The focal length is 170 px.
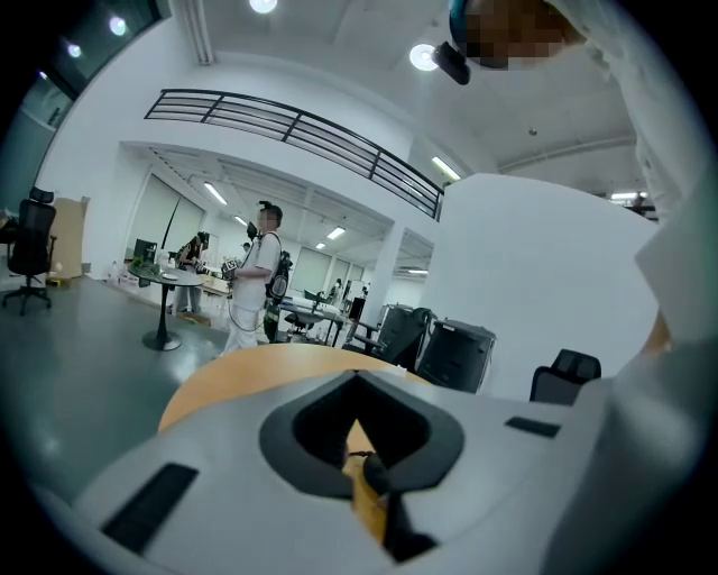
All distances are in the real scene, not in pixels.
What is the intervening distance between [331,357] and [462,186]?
3.459 m

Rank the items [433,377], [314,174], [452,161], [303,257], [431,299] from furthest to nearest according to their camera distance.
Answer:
[303,257], [452,161], [431,299], [314,174], [433,377]

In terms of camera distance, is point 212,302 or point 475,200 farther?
point 212,302

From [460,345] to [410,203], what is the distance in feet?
7.634

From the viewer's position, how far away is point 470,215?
7.411 ft

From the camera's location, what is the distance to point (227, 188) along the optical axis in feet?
8.564

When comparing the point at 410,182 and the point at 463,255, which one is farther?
the point at 410,182

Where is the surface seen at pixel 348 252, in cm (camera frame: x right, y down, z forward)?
(-30.8, -101.8, 477.9)

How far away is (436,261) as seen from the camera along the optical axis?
275.0 centimetres

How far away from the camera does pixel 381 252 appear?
267.3 cm

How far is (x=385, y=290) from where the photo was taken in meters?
2.694

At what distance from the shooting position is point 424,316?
4.677 feet

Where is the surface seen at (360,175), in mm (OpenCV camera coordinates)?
(24, -1650, 2231)

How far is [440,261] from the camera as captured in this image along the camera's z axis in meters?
2.668

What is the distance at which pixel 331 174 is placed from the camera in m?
2.065

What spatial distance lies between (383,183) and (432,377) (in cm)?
287.8

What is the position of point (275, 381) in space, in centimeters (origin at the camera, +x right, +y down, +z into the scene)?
(-25.8, 29.0, 45.2)

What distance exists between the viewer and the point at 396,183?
8.816 feet

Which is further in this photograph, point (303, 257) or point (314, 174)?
point (303, 257)

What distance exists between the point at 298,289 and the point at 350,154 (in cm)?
380.0

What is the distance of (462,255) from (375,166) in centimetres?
200.8

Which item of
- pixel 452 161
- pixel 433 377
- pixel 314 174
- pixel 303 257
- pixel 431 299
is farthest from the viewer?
pixel 303 257

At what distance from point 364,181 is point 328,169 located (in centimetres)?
55.2
